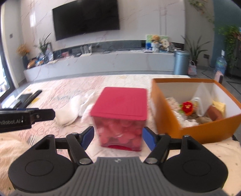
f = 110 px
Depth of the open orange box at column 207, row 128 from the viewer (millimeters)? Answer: Approximately 194 mm
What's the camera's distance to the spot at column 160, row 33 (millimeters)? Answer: Approximately 1584 mm
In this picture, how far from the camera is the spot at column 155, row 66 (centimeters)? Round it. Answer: Approximately 171 cm
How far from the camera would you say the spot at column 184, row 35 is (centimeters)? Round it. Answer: Approximately 152 cm
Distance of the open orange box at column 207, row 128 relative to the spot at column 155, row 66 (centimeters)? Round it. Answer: Approximately 168 cm
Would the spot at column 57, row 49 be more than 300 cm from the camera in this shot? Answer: No
